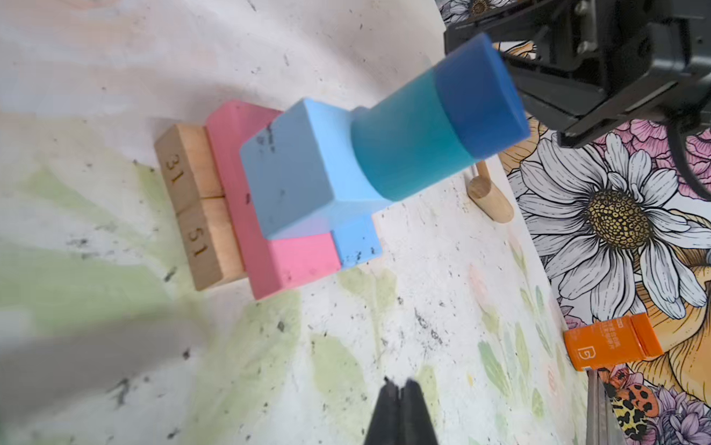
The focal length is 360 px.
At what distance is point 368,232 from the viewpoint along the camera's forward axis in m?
0.15

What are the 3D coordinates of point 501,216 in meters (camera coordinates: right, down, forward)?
(0.168, -0.008, 0.396)

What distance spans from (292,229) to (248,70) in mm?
104

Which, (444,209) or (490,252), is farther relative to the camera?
(490,252)

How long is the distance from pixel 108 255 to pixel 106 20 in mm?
79

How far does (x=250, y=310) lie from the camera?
0.14 m

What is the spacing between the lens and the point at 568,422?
0.38 metres

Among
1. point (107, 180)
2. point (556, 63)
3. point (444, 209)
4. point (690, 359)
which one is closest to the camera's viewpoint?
point (107, 180)

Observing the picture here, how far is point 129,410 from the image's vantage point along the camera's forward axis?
4.03 inches

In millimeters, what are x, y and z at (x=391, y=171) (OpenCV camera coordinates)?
(11, -14, 107)

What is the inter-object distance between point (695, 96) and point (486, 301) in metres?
0.21

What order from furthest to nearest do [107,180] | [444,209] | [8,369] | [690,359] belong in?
[690,359] > [444,209] > [107,180] > [8,369]

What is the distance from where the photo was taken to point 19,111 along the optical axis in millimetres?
106

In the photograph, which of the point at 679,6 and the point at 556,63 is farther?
the point at 556,63

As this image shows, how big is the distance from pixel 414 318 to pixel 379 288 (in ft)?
0.11

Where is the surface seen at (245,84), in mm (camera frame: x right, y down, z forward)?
(-50, -61, 174)

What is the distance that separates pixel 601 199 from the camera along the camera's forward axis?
0.58 meters

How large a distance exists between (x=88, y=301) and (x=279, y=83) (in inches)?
5.04

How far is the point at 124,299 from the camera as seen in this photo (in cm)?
11.0

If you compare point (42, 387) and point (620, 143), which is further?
point (620, 143)

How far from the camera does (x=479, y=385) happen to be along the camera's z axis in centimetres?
25.0

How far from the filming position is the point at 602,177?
0.57 metres

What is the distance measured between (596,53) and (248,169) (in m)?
0.16
